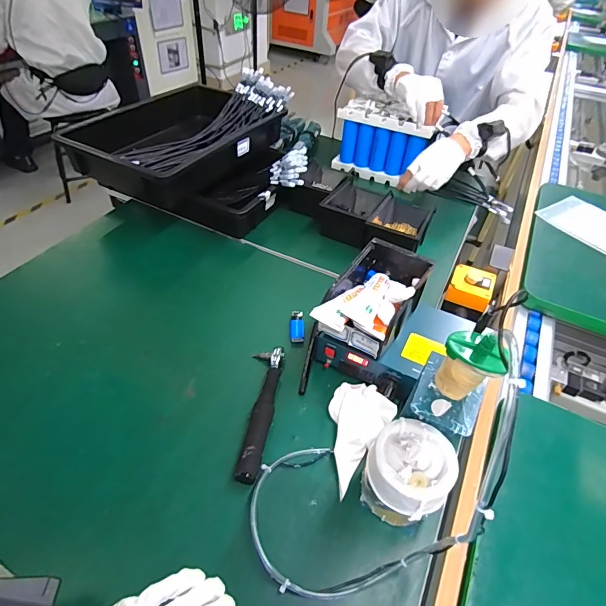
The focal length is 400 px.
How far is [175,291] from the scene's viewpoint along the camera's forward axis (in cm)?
73.7

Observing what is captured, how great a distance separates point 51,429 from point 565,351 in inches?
33.93

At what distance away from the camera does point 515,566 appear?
15.59 inches

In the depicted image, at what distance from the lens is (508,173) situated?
1.738 metres

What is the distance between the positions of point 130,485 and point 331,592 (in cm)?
25.8

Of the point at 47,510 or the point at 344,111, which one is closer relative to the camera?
the point at 47,510

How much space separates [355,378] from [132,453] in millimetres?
315

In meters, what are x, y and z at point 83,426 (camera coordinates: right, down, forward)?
(-0.287, 0.161, 0.519)

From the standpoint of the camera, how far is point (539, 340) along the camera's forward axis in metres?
0.663

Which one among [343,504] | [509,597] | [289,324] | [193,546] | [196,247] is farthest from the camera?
[196,247]

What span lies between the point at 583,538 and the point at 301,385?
0.362 metres

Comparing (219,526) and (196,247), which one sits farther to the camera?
(196,247)

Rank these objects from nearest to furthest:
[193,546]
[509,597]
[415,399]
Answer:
1. [415,399]
2. [509,597]
3. [193,546]

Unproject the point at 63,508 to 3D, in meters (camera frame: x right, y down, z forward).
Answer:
(-0.279, 0.238, 0.460)

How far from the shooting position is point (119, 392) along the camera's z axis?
1.847 ft

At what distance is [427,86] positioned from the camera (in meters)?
0.925

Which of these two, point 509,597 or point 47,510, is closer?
point 509,597

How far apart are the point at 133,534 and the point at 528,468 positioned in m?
0.457

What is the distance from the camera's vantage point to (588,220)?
0.881m

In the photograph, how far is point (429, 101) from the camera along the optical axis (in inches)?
36.01

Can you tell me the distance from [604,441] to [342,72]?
1045 millimetres

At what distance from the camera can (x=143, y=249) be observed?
0.813 m

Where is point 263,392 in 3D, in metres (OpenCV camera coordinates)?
(-0.056, 0.125, 0.556)
